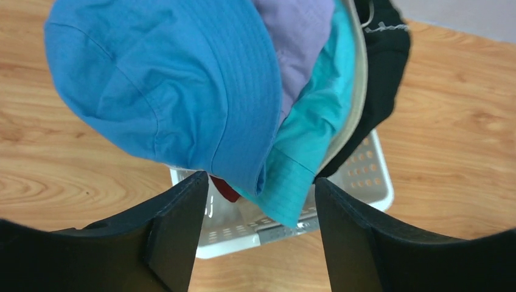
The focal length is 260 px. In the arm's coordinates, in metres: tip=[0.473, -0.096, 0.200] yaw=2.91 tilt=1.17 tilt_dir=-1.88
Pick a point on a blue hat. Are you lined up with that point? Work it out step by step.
Blue hat: pixel (163, 64)
Going straight down, the gripper lands at: (246, 195)
Gap right in the picture ≈ -0.078 m
Gap up in the picture ≈ 0.109 m
Picture right, in the arm's axes = (cos(yaw), sin(yaw)) = (cos(2.91), sin(2.91)) = (-0.973, 0.230)
Picture up, in the arm's axes = (-sin(yaw), cos(yaw)) = (-0.230, -0.973)
Move = gap right × picture right + gap up × picture up = -0.078 × (-0.973, 0.230) + 0.109 × (-0.230, -0.973) = (0.051, -0.124) m
New position = tip + move = (0.473, -0.096) + (0.051, -0.124) = (0.524, -0.220) m
Distance to move = √(0.051² + (-0.124)²) = 0.134 m
Lined up (within 0.02 m)? 0.134 ≥ 0.02, so no
